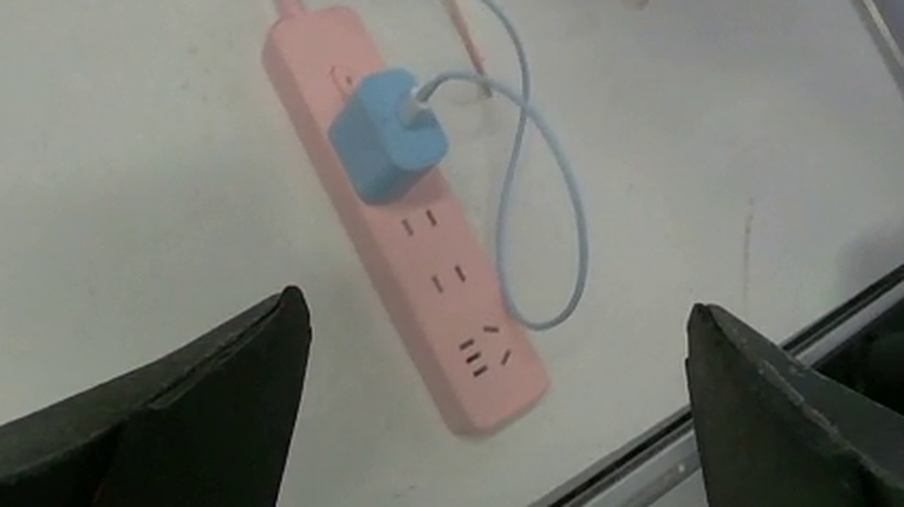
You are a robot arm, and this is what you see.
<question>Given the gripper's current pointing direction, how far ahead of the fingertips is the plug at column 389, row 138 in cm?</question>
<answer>14.8cm</answer>
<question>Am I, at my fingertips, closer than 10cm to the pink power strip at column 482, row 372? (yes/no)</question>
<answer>no</answer>
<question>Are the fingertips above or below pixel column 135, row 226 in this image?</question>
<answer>below</answer>
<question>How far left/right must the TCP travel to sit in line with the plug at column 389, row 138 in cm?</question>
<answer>left: 5.1cm</answer>
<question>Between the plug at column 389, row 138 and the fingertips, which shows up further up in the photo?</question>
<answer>the plug at column 389, row 138</answer>
